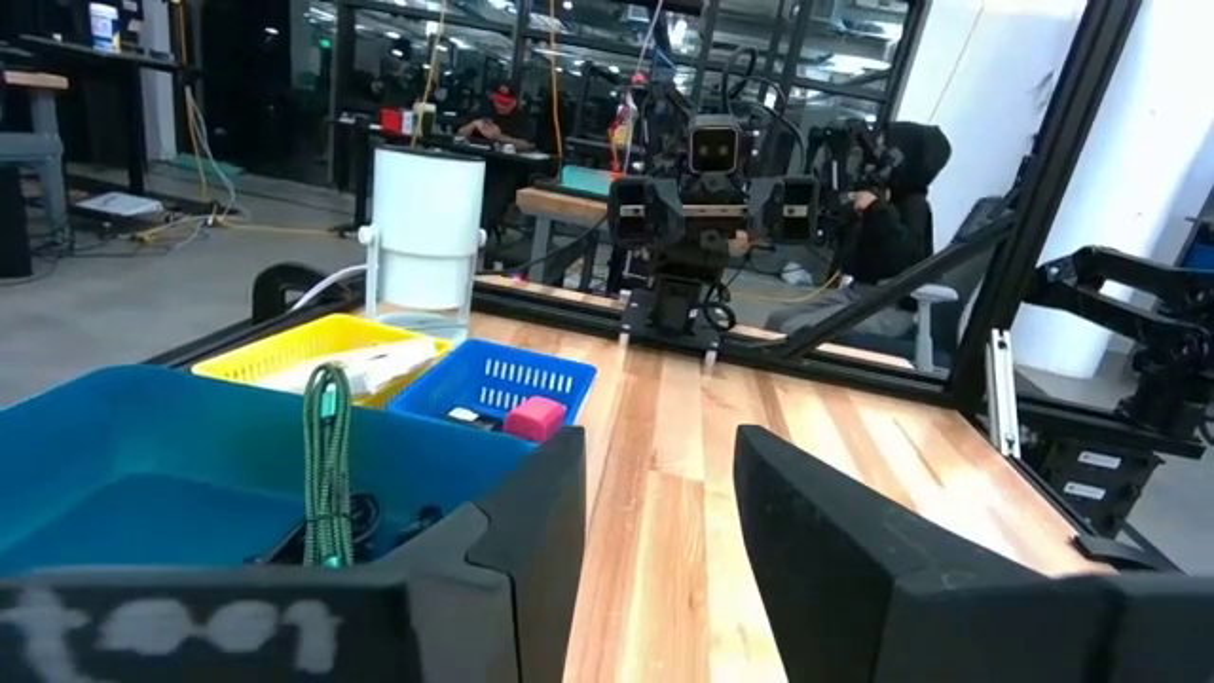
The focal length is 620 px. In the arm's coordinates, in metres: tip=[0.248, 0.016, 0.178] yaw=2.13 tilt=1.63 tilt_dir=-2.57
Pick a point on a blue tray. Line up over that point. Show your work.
Blue tray: at (154, 456)
Where the gripper would land: below the image
Offset right in the image ≈ -0.262 m
Offset up in the image ≈ 0.232 m
Image right, in the arm's axes = (cos(yaw), sin(yaw)) = (cos(2.13), sin(2.13)) = (-0.531, 0.848)
Image up, in the arm's axes = (-sin(yaw), cos(yaw)) = (-0.848, -0.531)
Move = offset right · image right + offset up · image up = -0.262 · (-0.531, 0.848) + 0.232 · (-0.848, -0.531) = (-0.058, -0.345) m
New position = tip + move = (0.248, 0.016) + (-0.058, -0.345) = (0.190, -0.329) m
Distance to move = √((-0.058)² + (-0.345)²) = 0.350 m
Lined up to begin with (within 0.02 m)? 0.350 ≥ 0.02, so no
